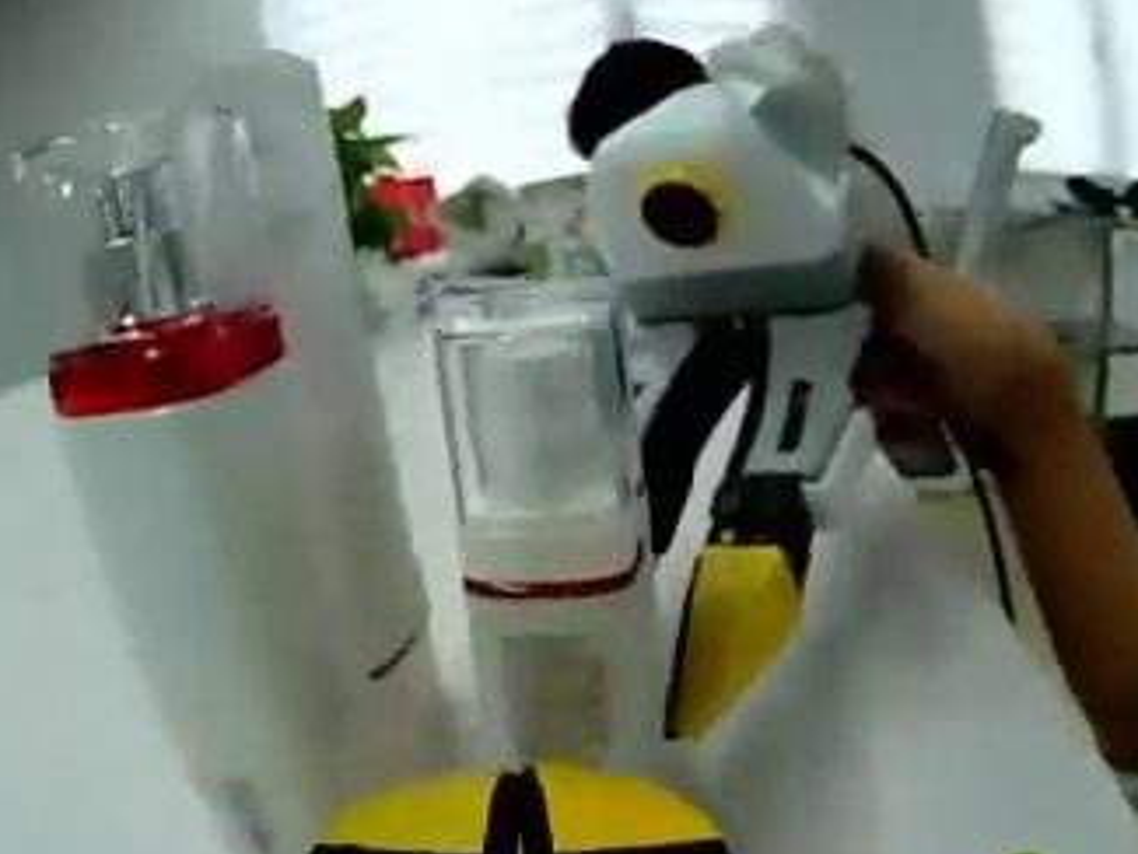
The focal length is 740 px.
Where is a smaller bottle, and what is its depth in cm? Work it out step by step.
Position in the image: (558, 575)
Edges: (461, 542), (642, 521)
Size in pixels = sqrt((642 - 461)^2 + (542 - 521)^2) = 182 px
True size: about 2.9 cm
Depth = focal length * true size / size in pixels = 740 * 2.9 / 182 = 11.8 cm
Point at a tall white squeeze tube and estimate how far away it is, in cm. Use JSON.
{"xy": [355, 523], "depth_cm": 16.6}
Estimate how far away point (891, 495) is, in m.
0.301
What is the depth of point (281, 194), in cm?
14.7
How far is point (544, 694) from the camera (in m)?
0.120
